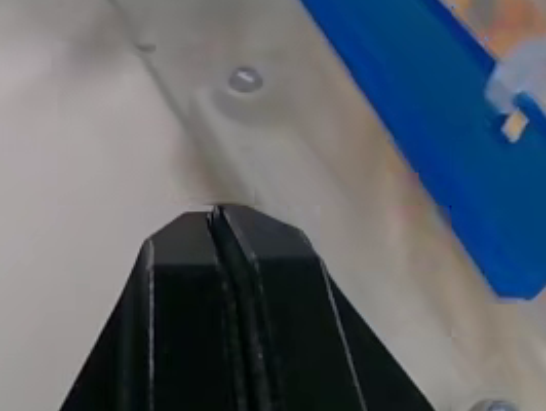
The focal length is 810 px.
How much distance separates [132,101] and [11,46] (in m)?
0.046

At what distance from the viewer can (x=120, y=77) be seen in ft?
0.756

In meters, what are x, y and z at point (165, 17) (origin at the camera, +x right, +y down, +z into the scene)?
(-0.034, -0.059, 0.249)

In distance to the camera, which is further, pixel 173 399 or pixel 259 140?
pixel 259 140

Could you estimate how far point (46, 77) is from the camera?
0.752 ft

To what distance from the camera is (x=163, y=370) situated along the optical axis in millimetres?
63

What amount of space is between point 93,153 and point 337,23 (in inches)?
2.91

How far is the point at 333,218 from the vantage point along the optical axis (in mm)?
200

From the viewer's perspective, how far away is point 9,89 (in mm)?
224

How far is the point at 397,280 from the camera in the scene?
18.8cm

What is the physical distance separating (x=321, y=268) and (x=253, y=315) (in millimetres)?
10

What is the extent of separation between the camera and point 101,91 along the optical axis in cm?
22.6

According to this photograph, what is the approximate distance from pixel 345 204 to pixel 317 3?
0.050 metres

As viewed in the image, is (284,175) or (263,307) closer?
(263,307)

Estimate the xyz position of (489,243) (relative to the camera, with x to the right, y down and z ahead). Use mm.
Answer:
(38, 7, 149)

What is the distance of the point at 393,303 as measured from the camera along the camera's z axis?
0.183 metres
